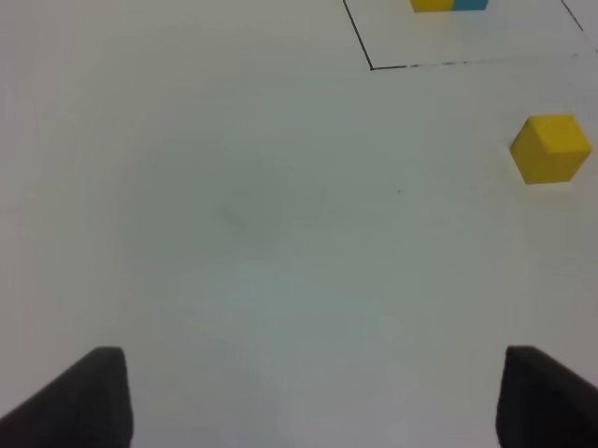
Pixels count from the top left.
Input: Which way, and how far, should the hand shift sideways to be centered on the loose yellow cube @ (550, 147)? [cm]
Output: right by 18.6
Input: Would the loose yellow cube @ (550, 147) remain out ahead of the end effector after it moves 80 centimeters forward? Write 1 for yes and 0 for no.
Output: 0
